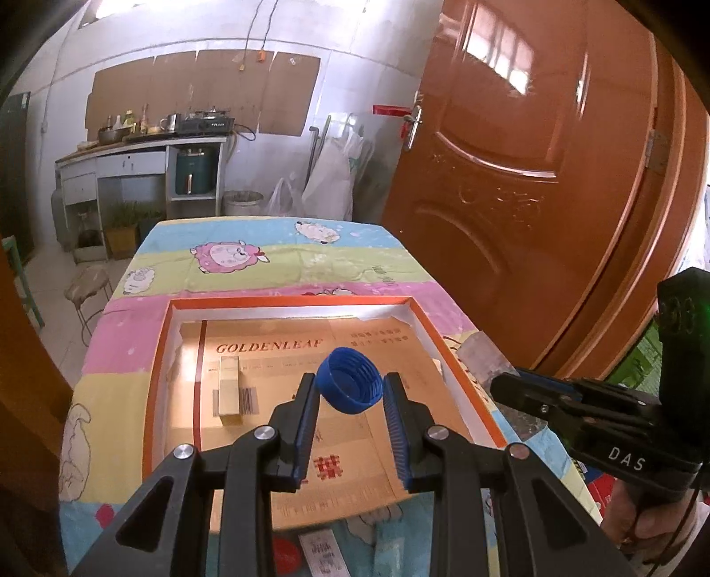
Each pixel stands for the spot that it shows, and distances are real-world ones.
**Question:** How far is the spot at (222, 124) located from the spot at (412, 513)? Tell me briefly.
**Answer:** roughly 163.6 cm

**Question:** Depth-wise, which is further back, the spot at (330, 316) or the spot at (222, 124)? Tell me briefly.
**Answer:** The spot at (222, 124).

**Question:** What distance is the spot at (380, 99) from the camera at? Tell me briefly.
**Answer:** It's roughly 165.8 cm from the lens.

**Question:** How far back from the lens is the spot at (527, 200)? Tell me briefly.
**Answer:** Roughly 50.9 cm.

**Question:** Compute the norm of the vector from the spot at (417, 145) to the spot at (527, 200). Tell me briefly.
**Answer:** Straight line: 50.8 cm.

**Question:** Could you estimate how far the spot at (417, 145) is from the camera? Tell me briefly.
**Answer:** Close to 84.3 cm.

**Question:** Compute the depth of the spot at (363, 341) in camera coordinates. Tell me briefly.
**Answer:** 31.3 cm or so.

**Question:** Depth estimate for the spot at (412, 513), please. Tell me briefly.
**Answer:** Its depth is about 17.1 cm.

